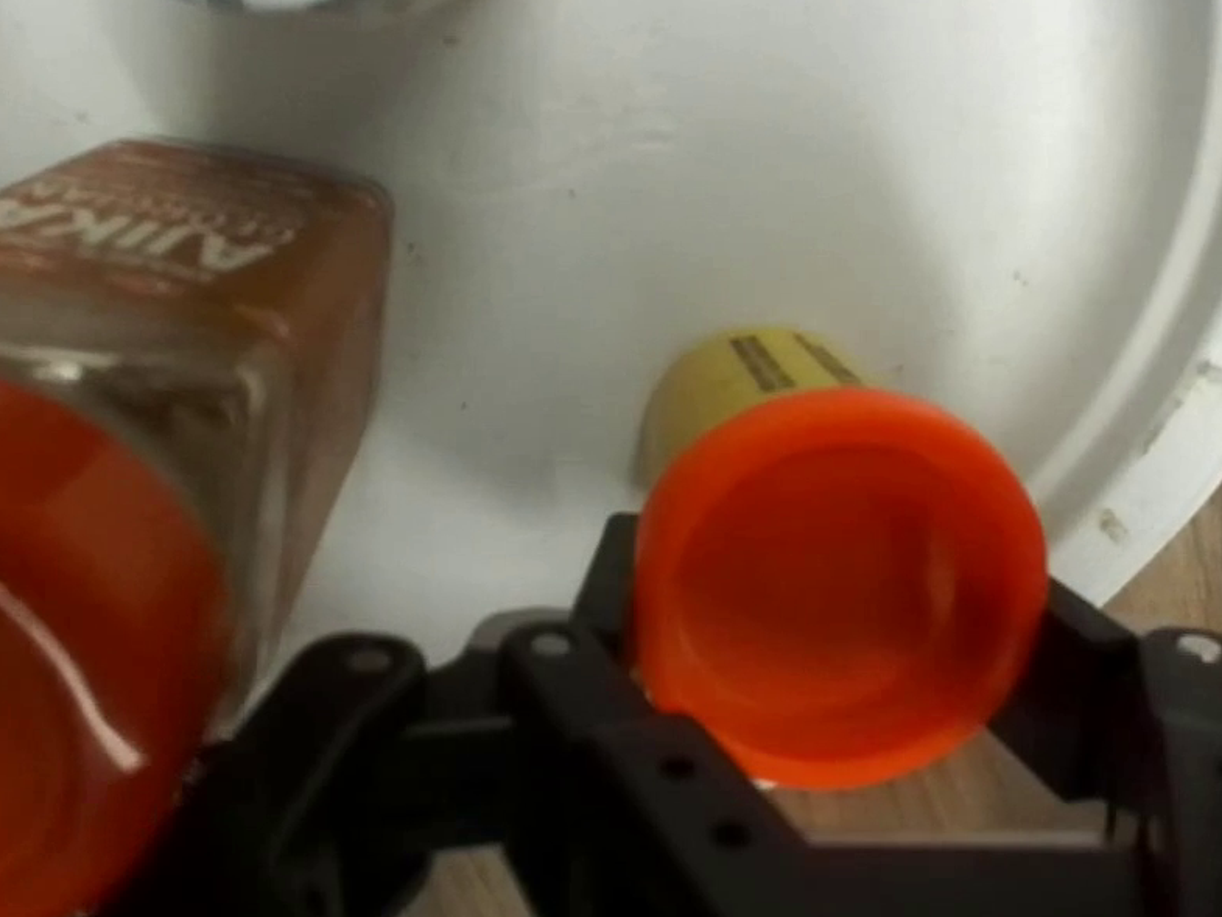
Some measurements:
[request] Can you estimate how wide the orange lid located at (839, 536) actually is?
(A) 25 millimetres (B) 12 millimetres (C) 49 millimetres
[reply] (C)
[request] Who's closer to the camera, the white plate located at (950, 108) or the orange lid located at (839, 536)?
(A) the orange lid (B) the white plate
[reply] (A)
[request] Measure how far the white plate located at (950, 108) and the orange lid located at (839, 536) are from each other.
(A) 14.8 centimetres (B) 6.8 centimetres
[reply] (B)
